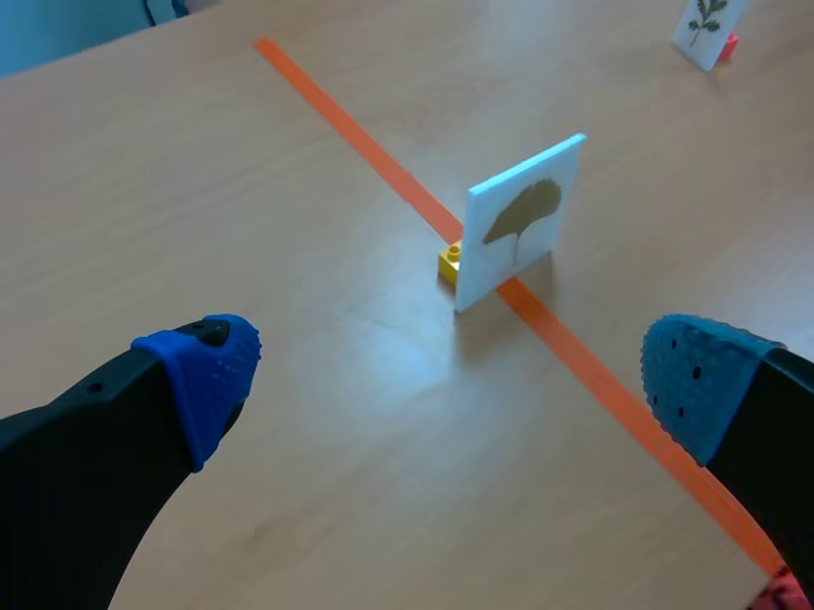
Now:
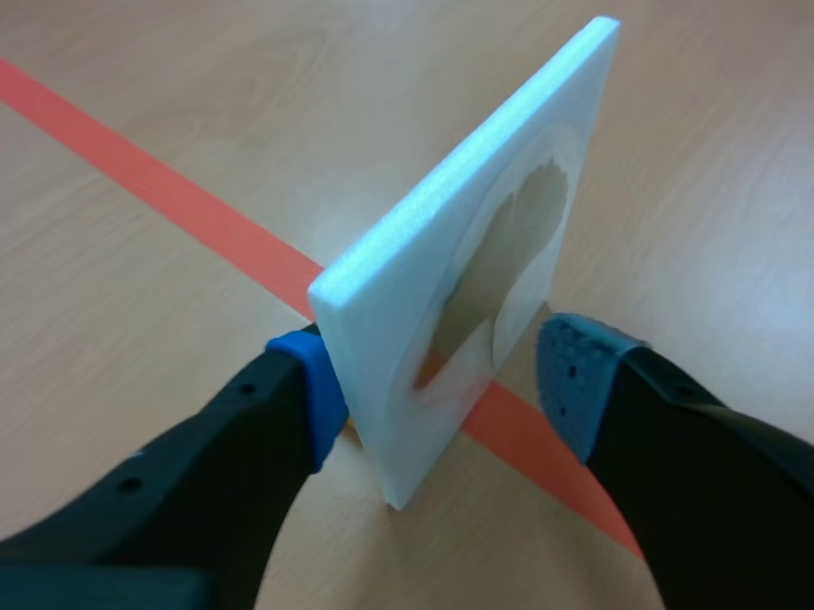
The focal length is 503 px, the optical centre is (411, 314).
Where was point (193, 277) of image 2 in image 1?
[385, 199]
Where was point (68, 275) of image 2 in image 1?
[325, 184]
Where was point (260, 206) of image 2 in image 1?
[422, 174]
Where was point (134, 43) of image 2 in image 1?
[368, 72]
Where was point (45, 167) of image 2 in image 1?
[317, 129]
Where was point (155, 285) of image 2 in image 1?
[366, 198]
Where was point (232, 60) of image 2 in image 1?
[420, 93]
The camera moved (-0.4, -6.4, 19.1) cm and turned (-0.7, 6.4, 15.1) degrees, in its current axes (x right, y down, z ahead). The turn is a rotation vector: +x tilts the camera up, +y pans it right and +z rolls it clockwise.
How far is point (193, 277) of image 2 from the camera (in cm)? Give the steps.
Same point in image 1: (385, 199)
Lens distortion: small
With the camera's turn undone = (385, 199) rotated by (0.7, -6.4, -15.1) degrees = (298, 209)
Shift in x = 298 - 193 = 105 px
Pixels from centre = 298 - 411 = -113 px
Depth = (focal length × move right - pixels from centre × move ahead) / shift = (503 × (-0.4) - (-113) × 19.1) / 105 = (-201.2 - (-2158.3)) / 105 = 1957.1 / 105 = 18.6 cm
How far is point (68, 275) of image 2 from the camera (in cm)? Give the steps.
Same point in image 1: (325, 184)
Lens distortion: small
With the camera's turn undone = (325, 184) rotated by (0.7, -6.4, -15.1) degrees = (233, 209)
Shift in x = 233 - 68 = 165 px
Pixels from centre = 233 - 411 = -178 px
Depth = (focal length × move right - pixels from centre × move ahead) / shift = (503 × (-0.4) - (-178) × 19.1) / 165 = (-201.2 - (-3399.8)) / 165 = 3198.6 / 165 = 19.4 cm
